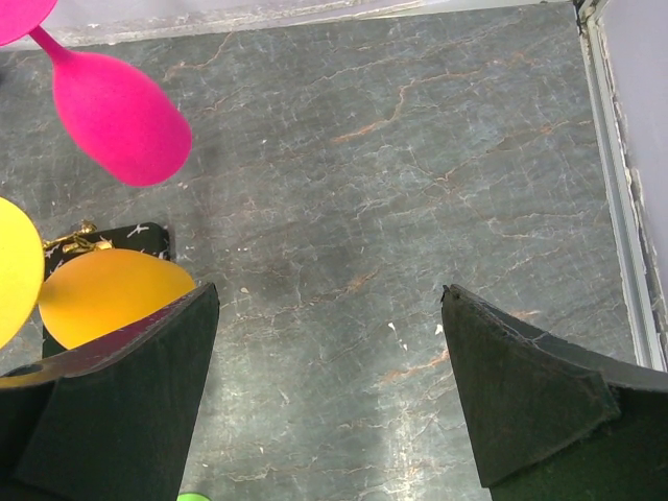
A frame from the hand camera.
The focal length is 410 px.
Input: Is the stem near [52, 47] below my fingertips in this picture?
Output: Nope.
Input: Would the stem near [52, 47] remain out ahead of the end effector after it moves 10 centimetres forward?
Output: Yep
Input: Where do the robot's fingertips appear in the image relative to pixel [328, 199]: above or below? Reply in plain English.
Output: The robot's fingertips appear below pixel [328, 199] in the image.
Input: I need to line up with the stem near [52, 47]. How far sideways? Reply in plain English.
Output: In the left-right direction, the stem near [52, 47] is displaced from the claw by 175 millimetres to the left.
